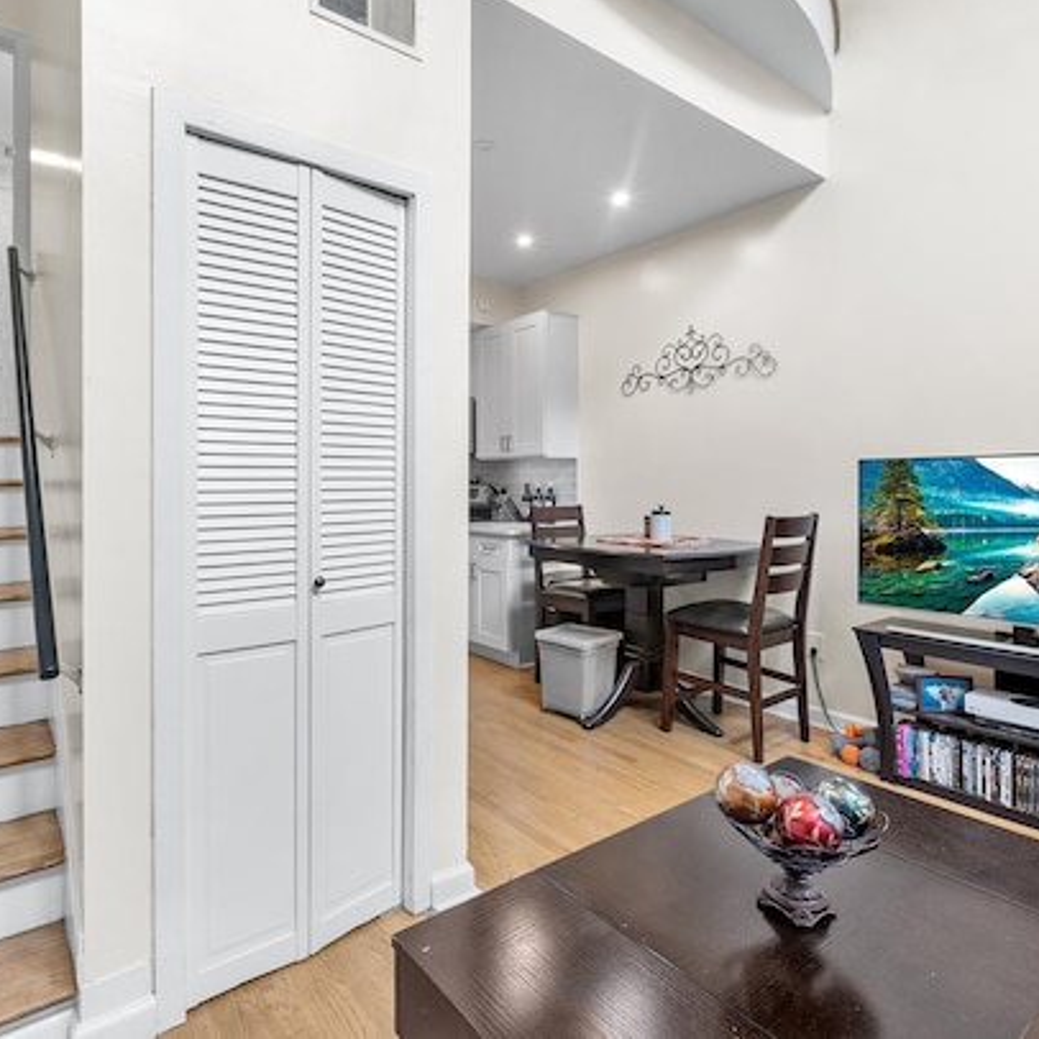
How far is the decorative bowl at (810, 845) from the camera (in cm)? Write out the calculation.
Opposite edges: (722, 815), (886, 815)
Actual size: about 25.9 cm
Apparent size = 886 - 722 = 164 px
Focal length: about 690 px
Depth = focal length * actual size / apparent size = 690 * 25.9 / 164 = 109.0 cm
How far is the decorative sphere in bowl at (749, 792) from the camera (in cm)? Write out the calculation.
Opposite edges: (714, 792), (777, 793)
Actual size: about 10.0 cm
Apparent size = sqrt((777 - 714)^2 + (793 - 792)^2) = 63 px
Depth = focal length * actual size / apparent size = 690 * 10.0 / 63 = 109.5 cm
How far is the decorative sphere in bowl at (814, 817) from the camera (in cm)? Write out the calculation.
Opposite edges: (775, 823), (844, 823)
Actual size: about 10.4 cm
Apparent size = 844 - 775 = 69 px
Depth = focal length * actual size / apparent size = 690 * 10.4 / 69 = 104.0 cm
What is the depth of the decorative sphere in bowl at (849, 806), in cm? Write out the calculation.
Opposite edges: (823, 780), (866, 833)
Actual size: about 11.3 cm
Apparent size = sqrt((866 - 823)^2 + (833 - 780)^2) = 68 px
Depth = focal length * actual size / apparent size = 690 * 11.3 / 68 = 114.7 cm
